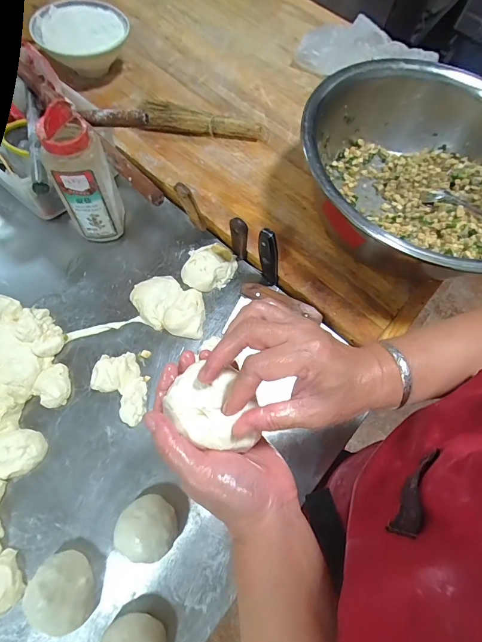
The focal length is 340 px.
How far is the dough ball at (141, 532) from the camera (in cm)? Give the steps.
Opposite edges: (147, 493), (147, 563)
Physical size ≈ 9.1 cm
Size in pixels = 563 - 493 = 70 px
Depth = focal length · physical size / size in pixels = 340 · 9.1 / 70 = 44.2 cm
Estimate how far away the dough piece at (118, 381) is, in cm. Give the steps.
Opposite edges: (128, 352), (129, 426)
Physical size ≈ 11.3 cm
Size in pixels = √((129 - 128)² + (426 - 352)²) = 74 px
Depth = focal length · physical size / size in pixels = 340 · 11.3 / 74 = 51.9 cm
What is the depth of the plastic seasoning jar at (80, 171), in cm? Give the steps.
Opposite edges: (53, 100), (109, 241)
Physical size ≈ 24.4 cm
Size in pixels = √((109 - 53)² + (241 - 100)²) = 152 px
Depth = focal length · physical size / size in pixels = 340 · 24.4 / 152 = 54.6 cm
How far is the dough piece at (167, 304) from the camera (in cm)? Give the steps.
Opposite edges: (130, 302), (203, 302)
Physical size ≈ 12.3 cm
Size in pixels = 203 - 130 = 73 px
Depth = focal length · physical size / size in pixels = 340 · 12.3 / 73 = 57.3 cm
